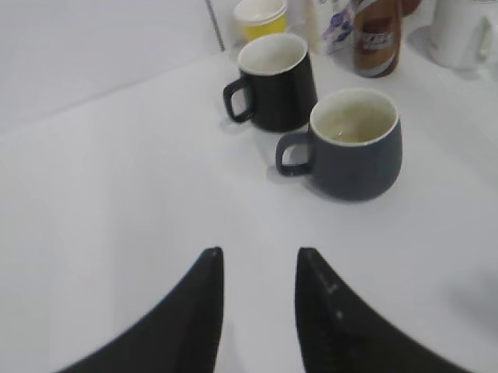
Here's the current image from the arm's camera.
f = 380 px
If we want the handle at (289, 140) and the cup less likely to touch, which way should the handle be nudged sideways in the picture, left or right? left
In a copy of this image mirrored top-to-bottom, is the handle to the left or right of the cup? left
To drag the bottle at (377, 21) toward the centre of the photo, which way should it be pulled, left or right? left
